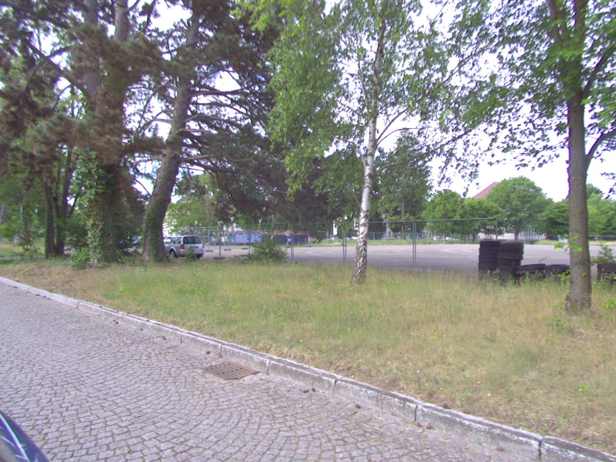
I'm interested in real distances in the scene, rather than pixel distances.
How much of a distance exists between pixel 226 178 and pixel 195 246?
14.1 ft

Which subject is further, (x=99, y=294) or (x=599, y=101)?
(x=99, y=294)

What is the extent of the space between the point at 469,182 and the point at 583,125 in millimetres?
3578

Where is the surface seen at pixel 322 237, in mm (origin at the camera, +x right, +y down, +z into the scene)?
(618, 252, 16681)

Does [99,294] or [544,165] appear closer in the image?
[544,165]

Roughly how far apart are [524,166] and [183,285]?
7.51 m

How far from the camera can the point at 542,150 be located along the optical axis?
6655mm

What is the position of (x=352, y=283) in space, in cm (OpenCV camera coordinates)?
(106, 119, 963)

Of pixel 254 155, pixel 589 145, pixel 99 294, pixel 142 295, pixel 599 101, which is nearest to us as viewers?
pixel 599 101

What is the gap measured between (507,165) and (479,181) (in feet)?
7.98

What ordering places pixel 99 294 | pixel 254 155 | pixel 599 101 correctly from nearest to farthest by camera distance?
pixel 599 101
pixel 99 294
pixel 254 155

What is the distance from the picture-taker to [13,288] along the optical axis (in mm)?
13494

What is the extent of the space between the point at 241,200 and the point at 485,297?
16666 mm

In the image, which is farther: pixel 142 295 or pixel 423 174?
pixel 423 174

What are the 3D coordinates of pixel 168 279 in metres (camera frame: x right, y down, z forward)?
(-3.34, 1.14, 10.20)

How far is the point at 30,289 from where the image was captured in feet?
40.6

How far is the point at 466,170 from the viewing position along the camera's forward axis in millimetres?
9914

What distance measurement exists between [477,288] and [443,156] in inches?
132

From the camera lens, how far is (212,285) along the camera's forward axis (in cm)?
966

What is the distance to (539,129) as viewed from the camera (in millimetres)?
6219

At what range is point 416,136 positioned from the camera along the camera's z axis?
1108 centimetres

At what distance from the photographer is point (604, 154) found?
20.2 ft

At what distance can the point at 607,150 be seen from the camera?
6.04 meters
